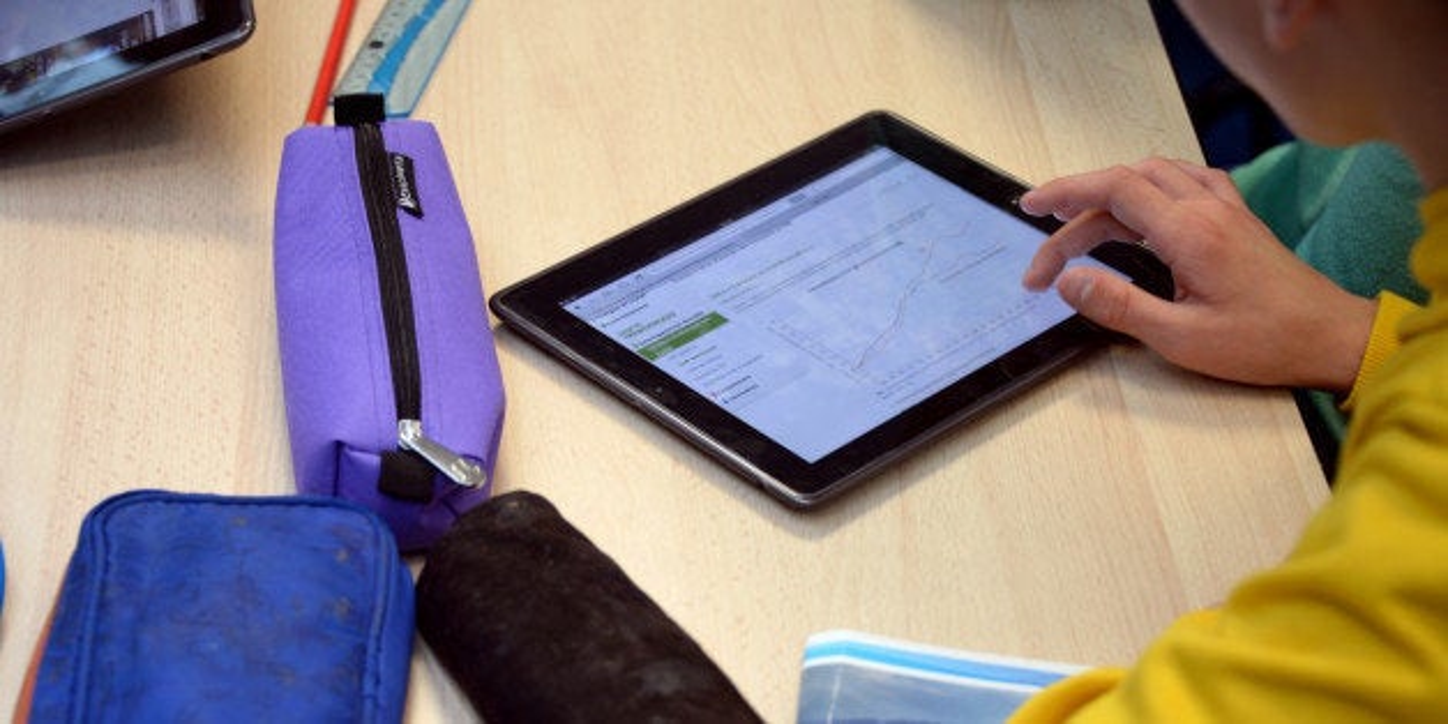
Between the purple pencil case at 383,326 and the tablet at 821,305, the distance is one hundred ninety-nine millimetres.
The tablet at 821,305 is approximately one hundred fifty-two millimetres in width.
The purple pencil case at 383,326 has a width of eighty-six millimetres.
